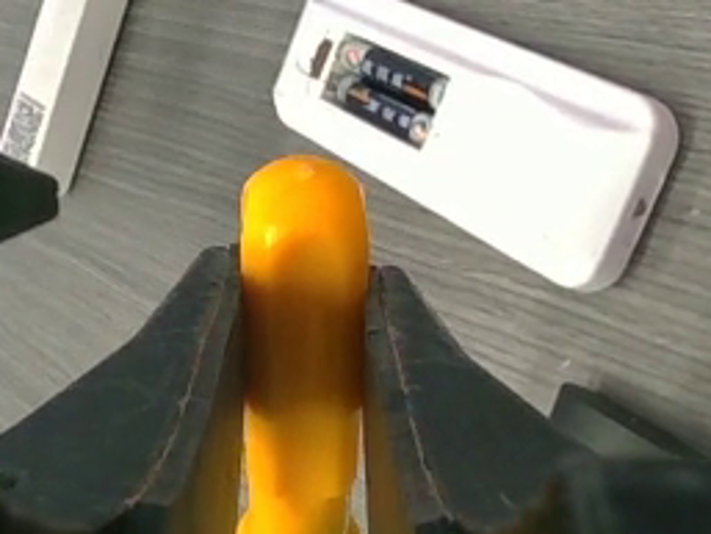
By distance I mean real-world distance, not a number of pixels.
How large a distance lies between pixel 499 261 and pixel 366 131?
0.052 metres

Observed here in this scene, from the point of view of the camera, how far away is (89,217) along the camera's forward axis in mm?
438

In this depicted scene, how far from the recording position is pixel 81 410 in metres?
0.090

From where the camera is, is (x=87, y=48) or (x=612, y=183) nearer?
(x=612, y=183)

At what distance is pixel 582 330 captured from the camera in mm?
272

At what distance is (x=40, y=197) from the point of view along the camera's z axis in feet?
1.013

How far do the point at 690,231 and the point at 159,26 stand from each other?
24.0 centimetres

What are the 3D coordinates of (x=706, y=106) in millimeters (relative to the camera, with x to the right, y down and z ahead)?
(82, -38, 253)

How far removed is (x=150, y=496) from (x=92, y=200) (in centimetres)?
38.2

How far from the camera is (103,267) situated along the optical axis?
425mm

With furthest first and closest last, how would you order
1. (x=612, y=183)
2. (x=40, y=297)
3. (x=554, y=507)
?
(x=40, y=297) > (x=612, y=183) > (x=554, y=507)

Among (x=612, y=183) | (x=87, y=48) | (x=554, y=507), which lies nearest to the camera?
(x=554, y=507)

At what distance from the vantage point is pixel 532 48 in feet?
0.953

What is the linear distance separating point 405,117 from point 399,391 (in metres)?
0.205

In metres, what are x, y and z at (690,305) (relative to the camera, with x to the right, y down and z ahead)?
(0.077, 0.008, 0.253)

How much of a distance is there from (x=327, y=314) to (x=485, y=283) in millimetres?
168

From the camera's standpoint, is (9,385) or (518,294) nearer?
(518,294)

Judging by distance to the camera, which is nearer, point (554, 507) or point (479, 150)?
point (554, 507)

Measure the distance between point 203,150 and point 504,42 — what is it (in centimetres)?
14.5

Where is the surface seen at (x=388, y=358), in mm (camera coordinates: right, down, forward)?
(3, 8, 105)

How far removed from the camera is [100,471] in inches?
3.00

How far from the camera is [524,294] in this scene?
28.5cm

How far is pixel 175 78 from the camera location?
405mm
